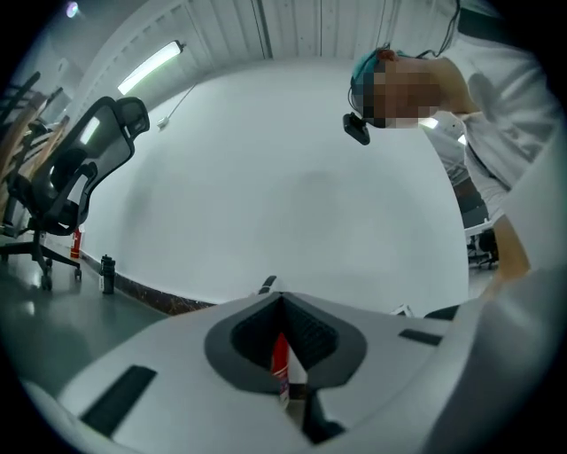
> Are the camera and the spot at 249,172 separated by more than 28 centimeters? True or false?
True.
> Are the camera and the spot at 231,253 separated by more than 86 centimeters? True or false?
False.
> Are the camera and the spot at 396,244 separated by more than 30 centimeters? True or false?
True.
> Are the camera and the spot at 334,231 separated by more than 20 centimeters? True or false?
True.
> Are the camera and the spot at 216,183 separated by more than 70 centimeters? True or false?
False.
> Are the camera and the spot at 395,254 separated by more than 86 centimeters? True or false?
False.
